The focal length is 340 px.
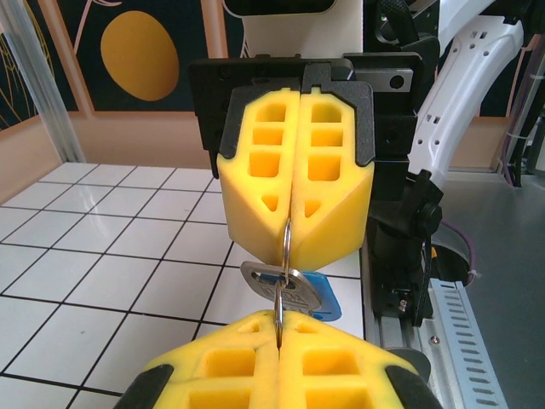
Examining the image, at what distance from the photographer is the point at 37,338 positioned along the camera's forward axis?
1.340ft

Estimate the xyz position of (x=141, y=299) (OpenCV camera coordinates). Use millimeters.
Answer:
(-175, 126, 453)

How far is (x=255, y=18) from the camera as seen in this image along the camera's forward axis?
14.2 centimetres

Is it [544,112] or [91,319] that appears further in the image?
[544,112]

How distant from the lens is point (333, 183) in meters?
0.101

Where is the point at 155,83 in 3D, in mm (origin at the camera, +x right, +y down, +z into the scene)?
(-256, -273, 742)

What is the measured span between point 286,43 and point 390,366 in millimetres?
132

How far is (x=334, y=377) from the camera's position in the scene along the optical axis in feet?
0.201

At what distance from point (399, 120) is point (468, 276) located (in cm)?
39.7

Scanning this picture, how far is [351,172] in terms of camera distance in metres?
0.103

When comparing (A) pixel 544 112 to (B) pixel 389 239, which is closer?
(B) pixel 389 239

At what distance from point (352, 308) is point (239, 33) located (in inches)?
21.51

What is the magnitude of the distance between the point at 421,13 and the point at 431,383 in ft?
1.126

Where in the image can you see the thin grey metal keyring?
(286, 243)

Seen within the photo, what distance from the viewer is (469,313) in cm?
41.0

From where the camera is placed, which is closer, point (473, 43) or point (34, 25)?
point (473, 43)

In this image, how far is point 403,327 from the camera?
40.0cm

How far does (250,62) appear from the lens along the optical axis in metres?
0.140
